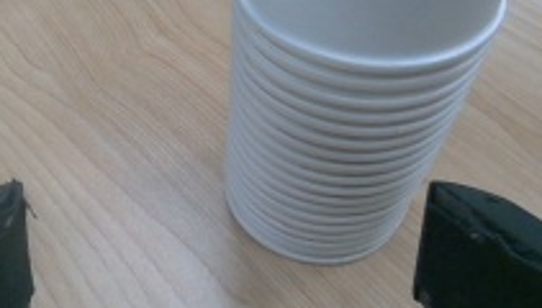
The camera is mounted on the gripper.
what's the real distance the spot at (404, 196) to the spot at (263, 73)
It comes to 6.9 cm.
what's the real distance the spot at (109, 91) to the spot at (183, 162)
It comes to 5.7 cm.
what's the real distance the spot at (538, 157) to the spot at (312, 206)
It comes to 12.1 cm.
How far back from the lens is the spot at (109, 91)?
Looks like 26.0 cm.
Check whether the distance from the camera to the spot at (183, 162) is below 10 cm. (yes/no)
no
